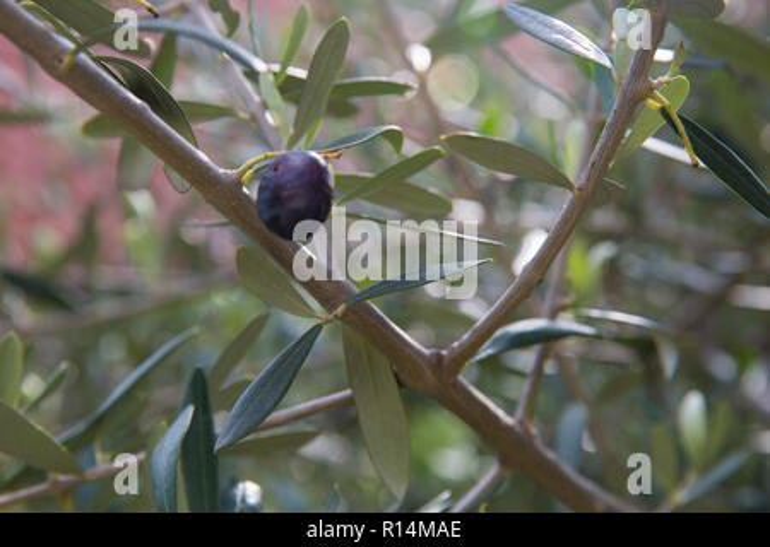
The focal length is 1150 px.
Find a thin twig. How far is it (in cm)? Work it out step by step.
Location: (479, 489)
Edges: (450, 511), (503, 467)
Span in the image = sqrt((503 - 450)**2 + (511 - 467)**2) = 69 px
Actual span ~ 1.9 cm
Depth = focal length * actual span / span in the image = 1150 * 1.9 / 69 = 31.7 cm
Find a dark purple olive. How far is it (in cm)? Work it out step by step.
Location: (295, 192)
Edges: (271, 229), (319, 156)
Span in the image = sqrt((319 - 271)**2 + (229 - 156)**2) = 87 px
Actual span ~ 1.8 cm
Depth = focal length * actual span / span in the image = 1150 * 1.8 / 87 = 23.8 cm
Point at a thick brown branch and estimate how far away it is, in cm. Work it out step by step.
Location: (574, 207)
Edges: (457, 371), (666, 2)
Span in the image = sqrt((666 - 457)**2 + (371 - 2)**2) = 424 px
Actual span ~ 9.0 cm
Depth = focal length * actual span / span in the image = 1150 * 9.0 / 424 = 24.4 cm
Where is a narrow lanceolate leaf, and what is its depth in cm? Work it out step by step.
Location: (379, 411)
Edges: (351, 330), (402, 496)
Span in the image = sqrt((402 - 351)**2 + (496 - 330)**2) = 174 px
Actual span ~ 4.2 cm
Depth = focal length * actual span / span in the image = 1150 * 4.2 / 174 = 27.8 cm
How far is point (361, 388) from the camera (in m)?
0.274
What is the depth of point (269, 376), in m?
0.258
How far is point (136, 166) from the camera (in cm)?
32.0
